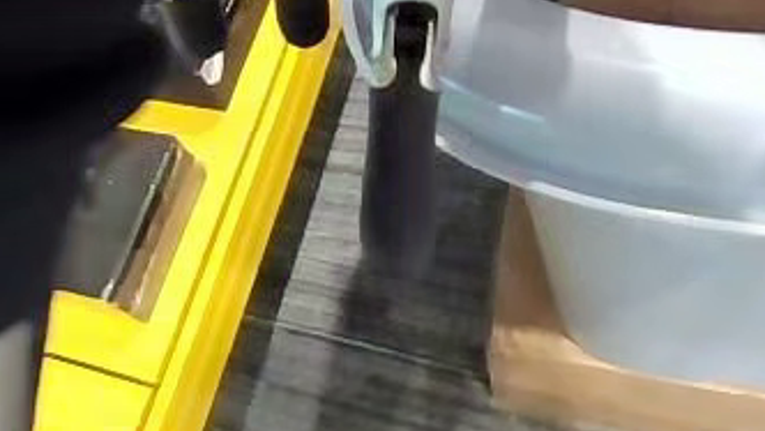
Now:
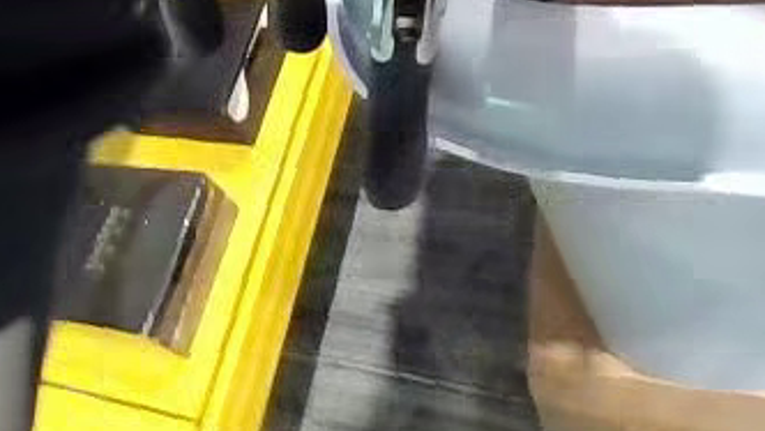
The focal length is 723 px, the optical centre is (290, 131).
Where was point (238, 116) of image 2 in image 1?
[212, 79]
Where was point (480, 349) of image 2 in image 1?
[438, 322]
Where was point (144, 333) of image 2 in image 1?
[103, 297]
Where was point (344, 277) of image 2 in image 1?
[307, 245]
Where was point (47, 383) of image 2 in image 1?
out of view
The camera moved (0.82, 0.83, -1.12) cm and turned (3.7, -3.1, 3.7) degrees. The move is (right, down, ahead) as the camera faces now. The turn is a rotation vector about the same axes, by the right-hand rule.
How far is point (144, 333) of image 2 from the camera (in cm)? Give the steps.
Match in image 1: (103, 297)
Lens distortion: small
Without the rotation = (103, 297) rotated by (-3.7, 3.1, -3.7) degrees = (154, 355)
Disparity in y = 355 - 333 = 22 px
Pixels from centre = 355 - 131 = 224 px
Depth = (focal length * move down - pixels from centre * move ahead) / disparity = (723 * 0.83 - 224 * (-1.12)) / 22 = (600.09 - (-250.88)) / 22 = 850.97 / 22 = 38.7 cm
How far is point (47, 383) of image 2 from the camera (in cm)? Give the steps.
Match in image 1: out of view, so can't triangulate
Estimated depth: about 41.7 cm
